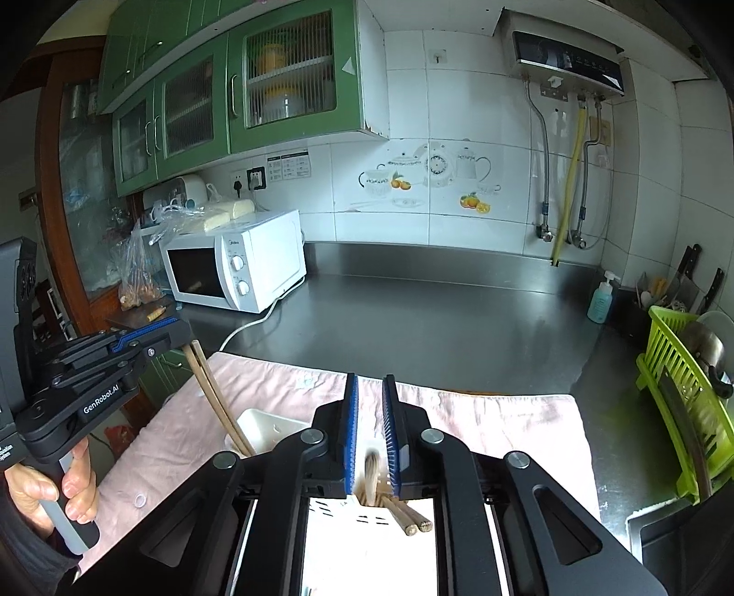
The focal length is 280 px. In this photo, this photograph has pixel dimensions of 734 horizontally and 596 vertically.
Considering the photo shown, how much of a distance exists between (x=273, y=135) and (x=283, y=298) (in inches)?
19.68

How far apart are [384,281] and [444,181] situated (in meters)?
0.393

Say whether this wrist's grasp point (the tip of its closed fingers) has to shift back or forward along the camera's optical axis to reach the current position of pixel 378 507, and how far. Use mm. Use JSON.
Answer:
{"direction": "forward", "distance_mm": 87}

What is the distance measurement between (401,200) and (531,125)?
511 millimetres

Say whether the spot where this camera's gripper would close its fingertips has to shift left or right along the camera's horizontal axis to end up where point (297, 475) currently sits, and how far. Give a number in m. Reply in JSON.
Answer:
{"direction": "left", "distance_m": 0.018}

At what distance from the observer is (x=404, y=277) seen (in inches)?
38.23

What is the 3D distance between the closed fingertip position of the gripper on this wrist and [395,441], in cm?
5.1

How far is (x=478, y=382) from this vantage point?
51.4 centimetres

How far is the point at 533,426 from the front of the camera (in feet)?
1.270

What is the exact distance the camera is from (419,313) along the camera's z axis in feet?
2.493

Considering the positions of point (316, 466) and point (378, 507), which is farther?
point (378, 507)

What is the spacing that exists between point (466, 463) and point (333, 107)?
0.665m

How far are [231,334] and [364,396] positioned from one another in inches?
15.31

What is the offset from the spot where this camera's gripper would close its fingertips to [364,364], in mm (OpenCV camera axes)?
(-5, 73, 453)

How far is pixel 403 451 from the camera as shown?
74mm

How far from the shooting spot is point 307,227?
3.266 feet

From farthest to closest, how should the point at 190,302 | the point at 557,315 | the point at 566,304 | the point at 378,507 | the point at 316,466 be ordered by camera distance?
the point at 190,302
the point at 566,304
the point at 557,315
the point at 378,507
the point at 316,466

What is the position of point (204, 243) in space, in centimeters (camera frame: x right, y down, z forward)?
(-47.0, -20.0, 70.9)

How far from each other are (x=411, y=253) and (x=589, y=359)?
646 millimetres

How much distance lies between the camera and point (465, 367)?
555 millimetres

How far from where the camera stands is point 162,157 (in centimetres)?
64.5

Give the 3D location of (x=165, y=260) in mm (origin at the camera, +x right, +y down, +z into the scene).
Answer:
(-705, -181, 803)

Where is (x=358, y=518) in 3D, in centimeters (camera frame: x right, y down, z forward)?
(-0.8, 22.1, 24.2)

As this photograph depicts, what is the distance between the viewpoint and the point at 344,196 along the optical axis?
0.908m

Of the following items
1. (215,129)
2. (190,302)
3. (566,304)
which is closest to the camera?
(215,129)

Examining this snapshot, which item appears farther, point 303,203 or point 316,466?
point 303,203

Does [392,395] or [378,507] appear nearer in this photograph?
[392,395]
